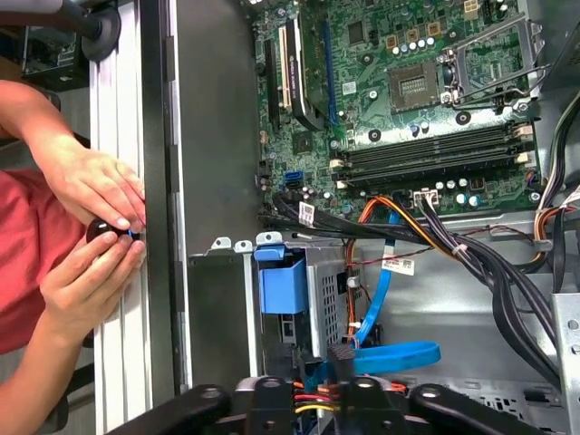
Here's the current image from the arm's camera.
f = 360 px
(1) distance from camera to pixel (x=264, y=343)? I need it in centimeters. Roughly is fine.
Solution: 22 centimeters
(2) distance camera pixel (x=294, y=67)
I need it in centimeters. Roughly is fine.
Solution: 29 centimeters
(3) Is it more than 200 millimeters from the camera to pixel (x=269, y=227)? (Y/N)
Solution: Y
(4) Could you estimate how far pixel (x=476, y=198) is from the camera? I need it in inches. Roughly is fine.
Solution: 11 inches
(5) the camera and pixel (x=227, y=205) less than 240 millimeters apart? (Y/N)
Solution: N
